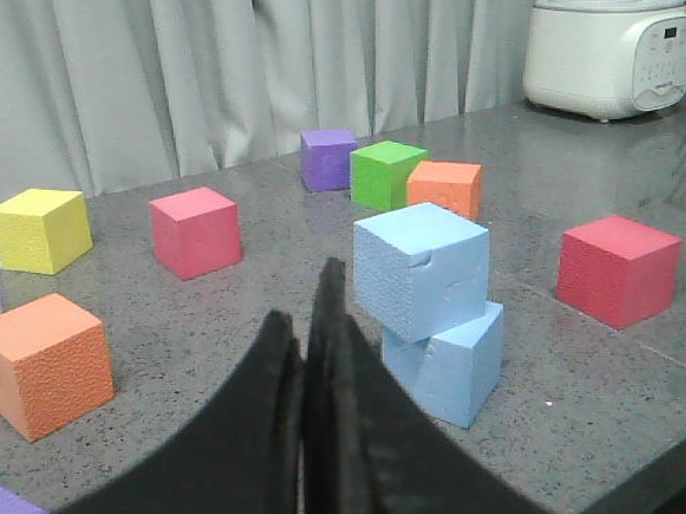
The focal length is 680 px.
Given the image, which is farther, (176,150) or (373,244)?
(176,150)

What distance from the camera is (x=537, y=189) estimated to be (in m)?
0.804

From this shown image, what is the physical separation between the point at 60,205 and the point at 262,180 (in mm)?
287

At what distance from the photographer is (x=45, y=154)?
0.767 metres

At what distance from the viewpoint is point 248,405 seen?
8.7cm

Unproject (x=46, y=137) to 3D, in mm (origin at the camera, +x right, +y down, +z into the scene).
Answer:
(-339, -136, 762)

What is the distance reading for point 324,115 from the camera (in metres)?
0.975

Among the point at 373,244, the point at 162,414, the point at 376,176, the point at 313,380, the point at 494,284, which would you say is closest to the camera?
the point at 313,380

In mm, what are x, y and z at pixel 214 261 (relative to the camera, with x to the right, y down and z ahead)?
(-119, 4, 626)

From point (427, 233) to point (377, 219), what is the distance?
0.123ft

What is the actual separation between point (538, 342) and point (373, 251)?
6.82 inches

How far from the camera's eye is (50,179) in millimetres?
783

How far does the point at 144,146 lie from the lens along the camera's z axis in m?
0.827

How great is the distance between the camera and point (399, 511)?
0.064m

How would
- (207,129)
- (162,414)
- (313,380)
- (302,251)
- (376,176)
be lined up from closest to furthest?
(313,380)
(162,414)
(302,251)
(376,176)
(207,129)

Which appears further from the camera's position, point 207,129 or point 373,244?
point 207,129

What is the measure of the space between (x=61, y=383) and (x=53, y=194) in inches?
11.20

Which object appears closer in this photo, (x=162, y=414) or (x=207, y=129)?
(x=162, y=414)

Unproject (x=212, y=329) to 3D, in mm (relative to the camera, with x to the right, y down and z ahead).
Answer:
(-104, 57, 542)

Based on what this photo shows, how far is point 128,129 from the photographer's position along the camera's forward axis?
2.648ft

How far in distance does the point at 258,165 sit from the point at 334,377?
0.834 metres

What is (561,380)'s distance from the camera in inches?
18.79

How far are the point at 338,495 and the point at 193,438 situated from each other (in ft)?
0.057
